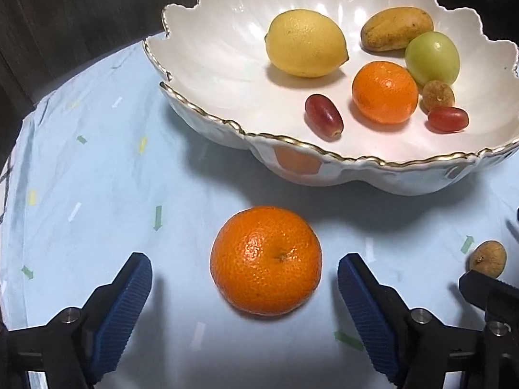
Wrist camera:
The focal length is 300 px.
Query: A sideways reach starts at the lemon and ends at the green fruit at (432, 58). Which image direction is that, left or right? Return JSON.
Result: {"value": "right"}
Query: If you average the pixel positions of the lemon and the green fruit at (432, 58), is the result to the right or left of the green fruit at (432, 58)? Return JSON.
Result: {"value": "left"}
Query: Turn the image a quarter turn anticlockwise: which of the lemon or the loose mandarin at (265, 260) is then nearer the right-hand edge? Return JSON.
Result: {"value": "the loose mandarin"}
